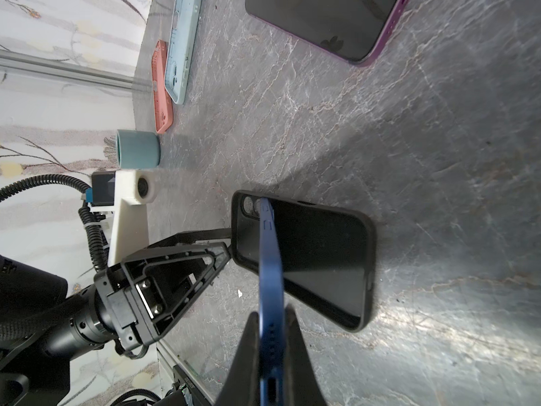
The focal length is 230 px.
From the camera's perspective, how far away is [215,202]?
30.7cm

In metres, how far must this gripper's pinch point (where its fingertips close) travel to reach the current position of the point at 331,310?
0.09

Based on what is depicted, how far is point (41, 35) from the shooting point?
1.793 feet

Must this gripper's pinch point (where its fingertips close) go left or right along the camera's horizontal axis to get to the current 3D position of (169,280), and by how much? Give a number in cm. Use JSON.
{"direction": "left", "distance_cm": 8.8}

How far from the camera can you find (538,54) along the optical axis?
83mm

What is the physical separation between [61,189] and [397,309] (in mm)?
801

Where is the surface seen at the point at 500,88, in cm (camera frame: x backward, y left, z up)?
(-9.2, -9.5, 4.4)

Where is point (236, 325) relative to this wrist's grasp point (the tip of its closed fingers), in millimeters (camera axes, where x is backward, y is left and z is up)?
(-194, 41, -95)

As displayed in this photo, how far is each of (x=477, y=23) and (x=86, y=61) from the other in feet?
2.87

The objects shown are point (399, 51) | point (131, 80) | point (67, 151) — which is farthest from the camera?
point (131, 80)

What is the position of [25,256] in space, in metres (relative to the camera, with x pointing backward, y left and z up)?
(-0.563, 0.593, -0.120)

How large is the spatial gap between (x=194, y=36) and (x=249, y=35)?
143 millimetres

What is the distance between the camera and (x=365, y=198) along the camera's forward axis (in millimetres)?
142

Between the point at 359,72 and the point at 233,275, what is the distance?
237mm

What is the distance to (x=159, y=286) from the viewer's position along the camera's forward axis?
7.55 inches

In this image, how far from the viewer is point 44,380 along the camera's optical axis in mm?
212

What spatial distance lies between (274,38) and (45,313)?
291 millimetres

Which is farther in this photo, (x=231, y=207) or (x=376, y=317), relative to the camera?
(x=231, y=207)

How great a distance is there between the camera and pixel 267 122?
0.21 meters

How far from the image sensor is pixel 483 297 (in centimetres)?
10.4

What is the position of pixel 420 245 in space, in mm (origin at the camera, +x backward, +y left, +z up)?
(-121, -79, -21)

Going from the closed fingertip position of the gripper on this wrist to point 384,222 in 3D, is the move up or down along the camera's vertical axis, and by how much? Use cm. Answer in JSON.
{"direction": "up", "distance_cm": 3.7}

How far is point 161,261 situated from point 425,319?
18.4cm

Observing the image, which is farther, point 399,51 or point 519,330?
point 399,51

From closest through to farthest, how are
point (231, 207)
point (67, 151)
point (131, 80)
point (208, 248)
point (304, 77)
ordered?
point (304, 77) < point (208, 248) < point (231, 207) < point (67, 151) < point (131, 80)

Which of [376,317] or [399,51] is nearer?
[399,51]

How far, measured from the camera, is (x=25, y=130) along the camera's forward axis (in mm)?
590
